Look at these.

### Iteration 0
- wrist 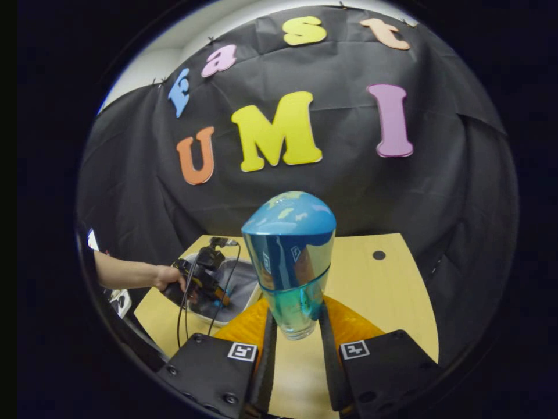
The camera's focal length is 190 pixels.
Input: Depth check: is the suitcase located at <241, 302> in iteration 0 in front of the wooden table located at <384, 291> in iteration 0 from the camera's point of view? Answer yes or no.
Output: No
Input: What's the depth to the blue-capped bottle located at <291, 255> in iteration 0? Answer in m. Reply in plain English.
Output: Estimated at 0.069 m.

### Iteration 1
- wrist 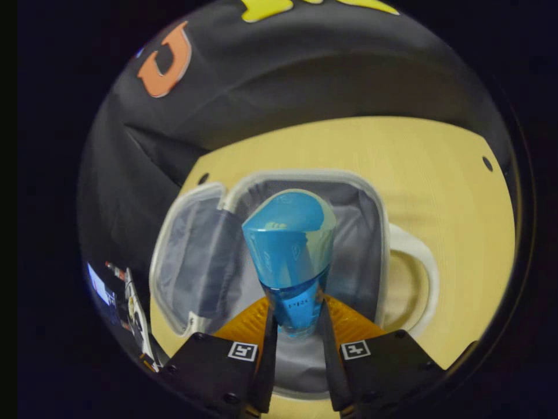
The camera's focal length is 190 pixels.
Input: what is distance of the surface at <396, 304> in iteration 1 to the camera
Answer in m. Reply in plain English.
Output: It's about 0.164 m away.
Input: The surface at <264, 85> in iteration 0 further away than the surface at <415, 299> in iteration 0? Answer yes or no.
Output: Yes
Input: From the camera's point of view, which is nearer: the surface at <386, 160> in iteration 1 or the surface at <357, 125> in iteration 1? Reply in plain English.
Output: The surface at <386, 160> in iteration 1.
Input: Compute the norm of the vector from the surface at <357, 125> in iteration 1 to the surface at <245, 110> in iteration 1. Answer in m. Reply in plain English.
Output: ~0.329 m
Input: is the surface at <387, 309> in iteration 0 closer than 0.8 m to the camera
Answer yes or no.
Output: Yes
